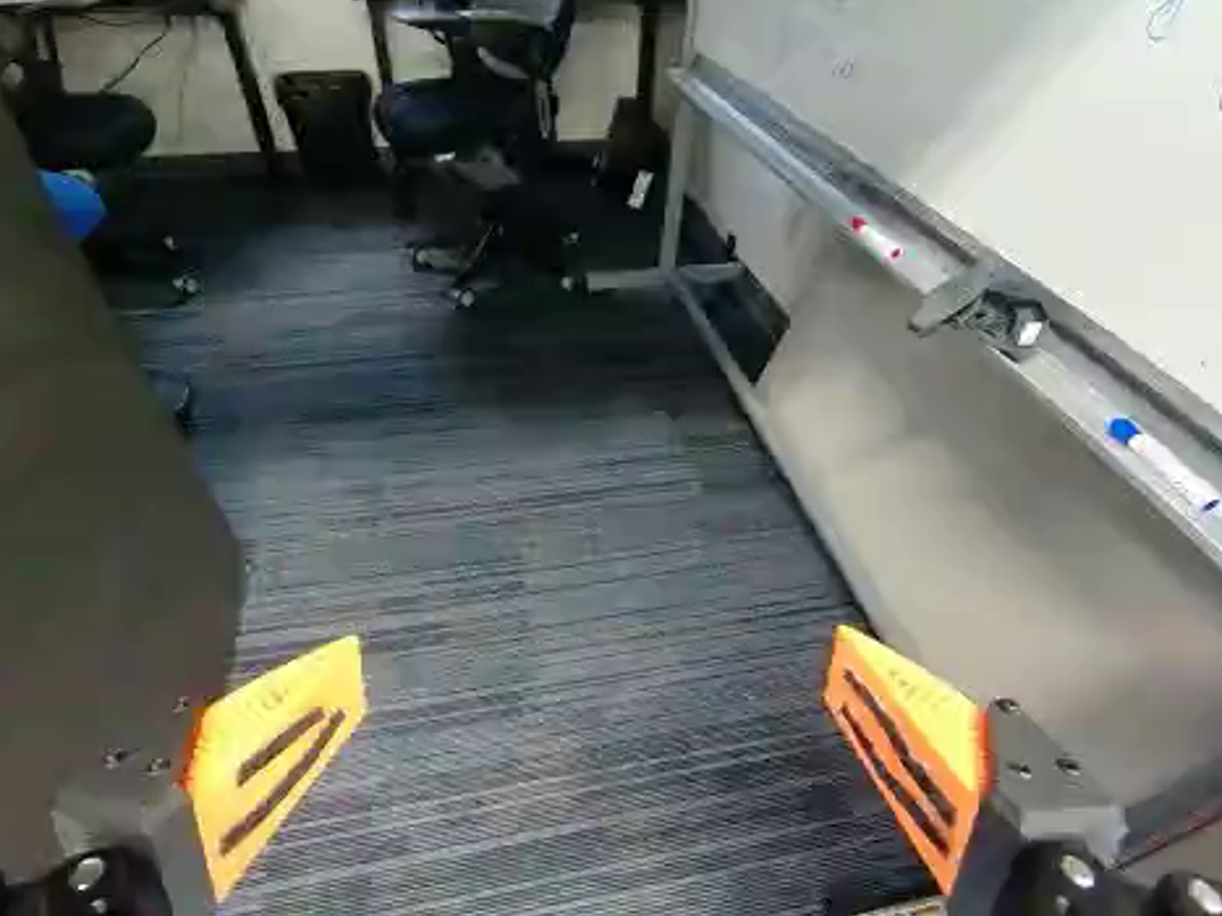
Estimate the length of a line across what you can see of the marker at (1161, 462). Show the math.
Actual size ≈ 11.9 cm
Edge pixels: (1110, 419), (1217, 508)
Apparent size = √((1217 − 1110)² + (508 − 419)²) = 139 px
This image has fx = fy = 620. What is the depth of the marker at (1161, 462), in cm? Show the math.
Depth = focal length × actual size / apparent size = 620 × 11.9 / 139 = 53.1 cm
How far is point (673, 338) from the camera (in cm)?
192.9
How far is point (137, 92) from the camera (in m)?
2.552
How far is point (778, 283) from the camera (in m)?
1.899
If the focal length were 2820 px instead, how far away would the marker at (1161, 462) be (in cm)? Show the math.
Depth = focal length × actual size / apparent size = 2820 × 11.9 / 139 = 241.4 cm
